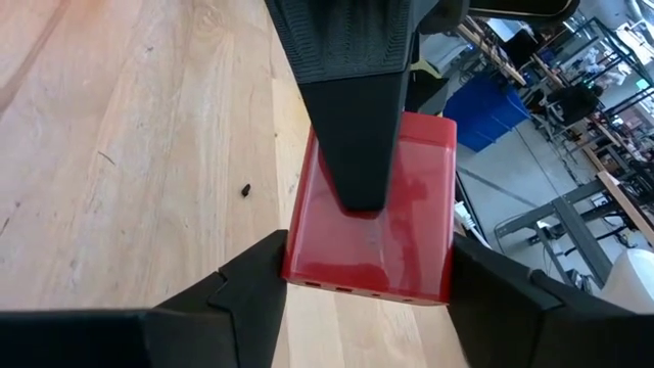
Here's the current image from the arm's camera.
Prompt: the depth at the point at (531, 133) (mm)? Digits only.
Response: 4947

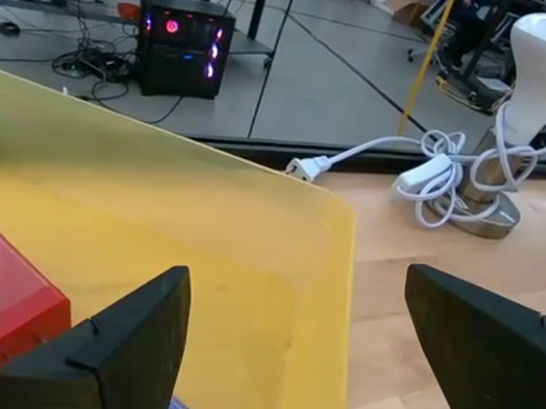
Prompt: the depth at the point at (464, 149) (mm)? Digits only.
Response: 390

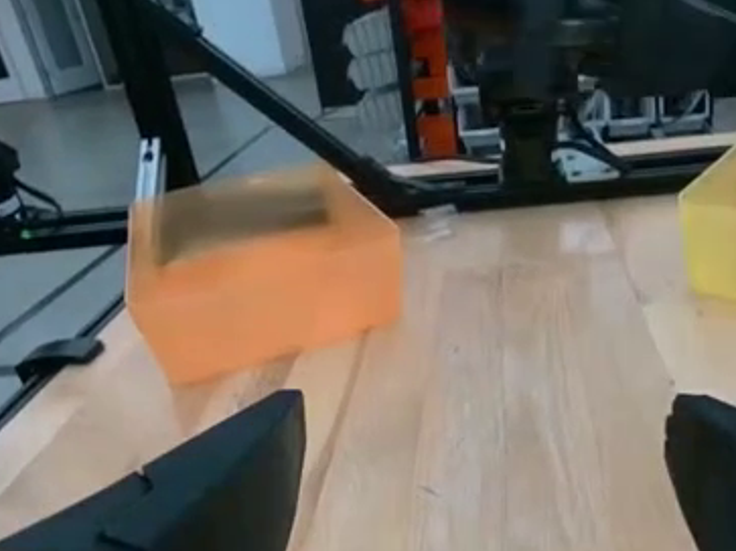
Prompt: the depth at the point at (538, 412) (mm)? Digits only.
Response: 354

